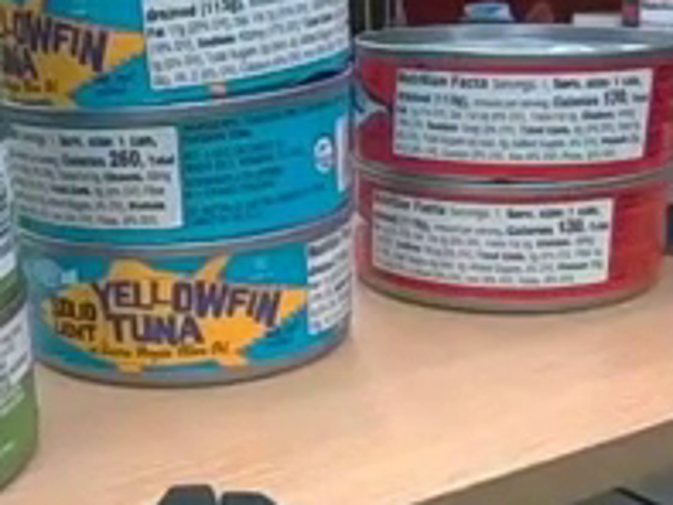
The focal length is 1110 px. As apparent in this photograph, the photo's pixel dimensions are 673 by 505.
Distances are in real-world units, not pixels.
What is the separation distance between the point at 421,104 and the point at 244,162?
2.73 inches

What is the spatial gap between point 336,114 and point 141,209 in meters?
0.05

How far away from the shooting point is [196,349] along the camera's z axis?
244mm

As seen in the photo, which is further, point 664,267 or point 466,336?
point 664,267

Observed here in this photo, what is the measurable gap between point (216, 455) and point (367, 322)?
8.4 cm

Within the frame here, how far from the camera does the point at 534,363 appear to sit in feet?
0.86

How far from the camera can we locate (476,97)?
28.3cm

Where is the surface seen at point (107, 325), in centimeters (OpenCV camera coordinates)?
(-5.2, 1.7, 24.4)

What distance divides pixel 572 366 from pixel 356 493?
0.08 meters

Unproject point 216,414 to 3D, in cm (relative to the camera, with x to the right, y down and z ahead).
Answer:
(-2.6, 3.5, 23.3)

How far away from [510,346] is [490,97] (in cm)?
6.0

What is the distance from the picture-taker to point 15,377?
8.07 inches

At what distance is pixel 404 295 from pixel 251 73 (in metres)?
0.09

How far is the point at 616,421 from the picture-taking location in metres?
0.23

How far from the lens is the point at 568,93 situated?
28.0 centimetres

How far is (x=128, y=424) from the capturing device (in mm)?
229

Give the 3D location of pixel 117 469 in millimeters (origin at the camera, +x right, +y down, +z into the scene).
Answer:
(-42, 42, 208)

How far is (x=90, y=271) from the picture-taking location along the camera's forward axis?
0.24m

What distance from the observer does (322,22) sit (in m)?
0.24
